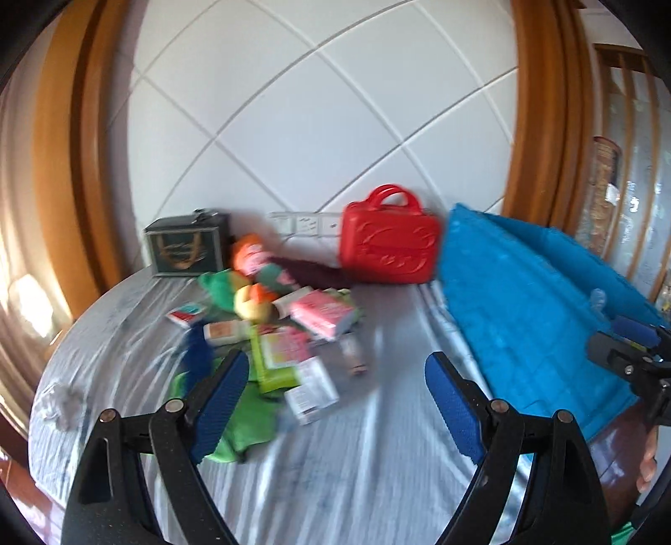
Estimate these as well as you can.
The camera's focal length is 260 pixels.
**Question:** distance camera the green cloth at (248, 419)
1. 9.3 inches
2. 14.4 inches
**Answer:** 2

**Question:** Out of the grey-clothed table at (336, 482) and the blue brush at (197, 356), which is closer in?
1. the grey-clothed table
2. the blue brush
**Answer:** 1

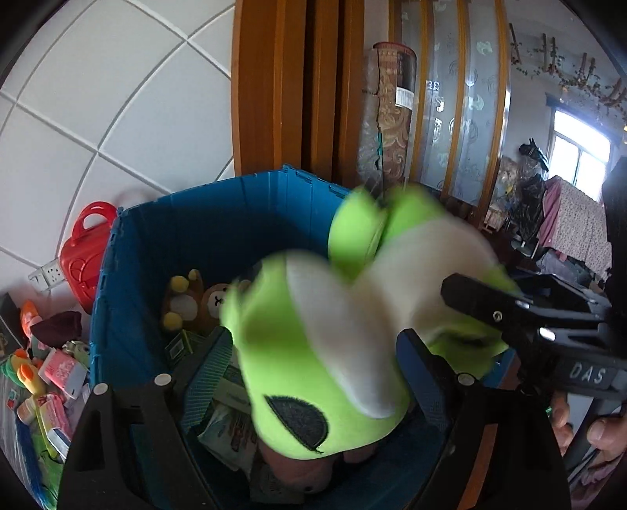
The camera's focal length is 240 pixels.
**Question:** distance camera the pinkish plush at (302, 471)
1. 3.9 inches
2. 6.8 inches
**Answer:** 2

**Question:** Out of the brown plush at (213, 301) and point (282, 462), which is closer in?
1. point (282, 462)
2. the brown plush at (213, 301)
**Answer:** 1

